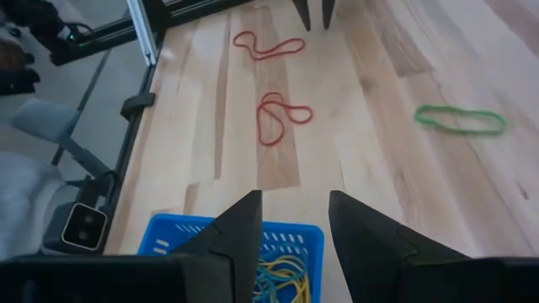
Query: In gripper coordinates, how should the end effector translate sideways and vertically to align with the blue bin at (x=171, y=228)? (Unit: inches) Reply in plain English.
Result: In gripper coordinates, pointing the fingers straight at the blue bin at (x=171, y=228) calls for a shift of 4.0 inches left and 3.8 inches down.
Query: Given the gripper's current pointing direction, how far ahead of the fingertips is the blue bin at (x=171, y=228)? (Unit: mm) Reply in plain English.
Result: The approach depth from the fingertips to the blue bin at (x=171, y=228) is about 115 millimeters.
